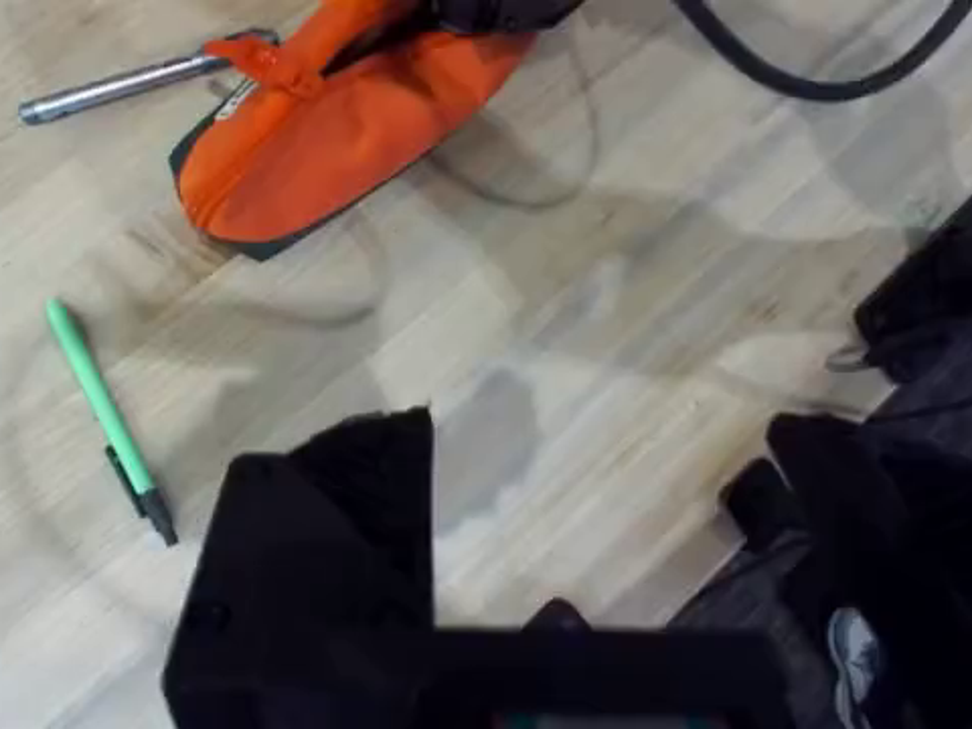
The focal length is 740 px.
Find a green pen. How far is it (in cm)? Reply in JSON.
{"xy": [122, 452], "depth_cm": 39.6}
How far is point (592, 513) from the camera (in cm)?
48.3
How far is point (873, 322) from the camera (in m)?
0.534
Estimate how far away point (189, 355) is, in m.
0.414
